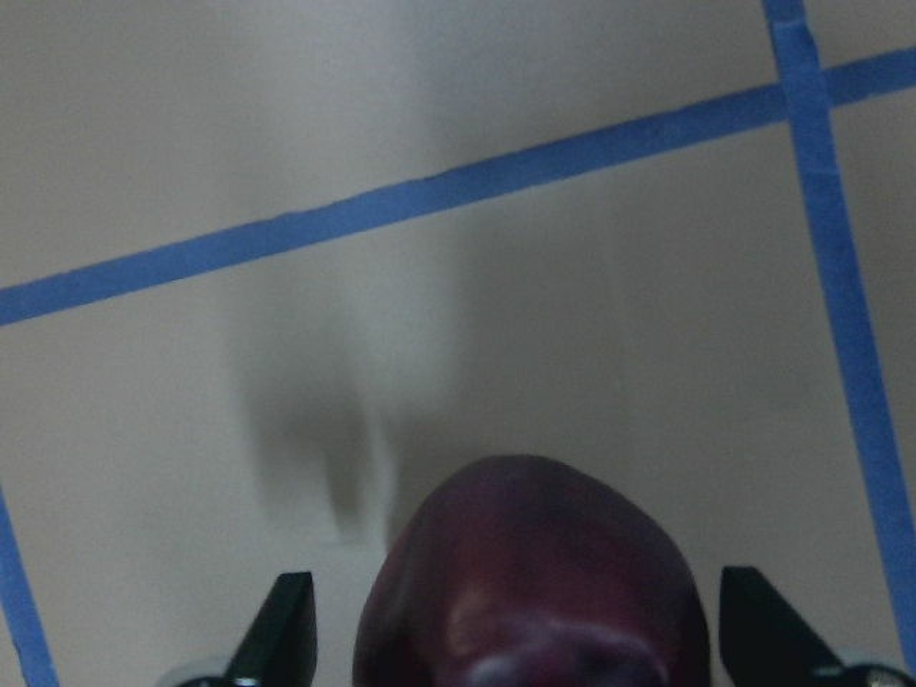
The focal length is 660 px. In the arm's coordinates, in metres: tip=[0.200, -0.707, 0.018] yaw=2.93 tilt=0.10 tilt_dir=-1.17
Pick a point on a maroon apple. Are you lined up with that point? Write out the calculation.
Maroon apple: pixel (530, 557)
Going straight down, the gripper lands at: (513, 584)
Gap right in the picture ~ 0.003 m
Gap up in the picture ~ 0.013 m
Picture right, in the arm's axes = (cos(yaw), sin(yaw)) = (cos(2.93), sin(2.93)) = (-0.978, 0.210)
Picture up, in the arm's axes = (-sin(yaw), cos(yaw)) = (-0.210, -0.978)
Move = gap right * picture right + gap up * picture up = 0.003 * (-0.978, 0.210) + 0.013 * (-0.210, -0.978) = (-0.006, -0.012) m
Target = tip + move = (0.200, -0.707) + (-0.006, -0.012) = (0.194, -0.719) m
Length of the move = sqrt((-0.006)**2 + (-0.012)**2) = 0.013 m
Lined up (within 0.02 m)? 0.013 < 0.02, so yes
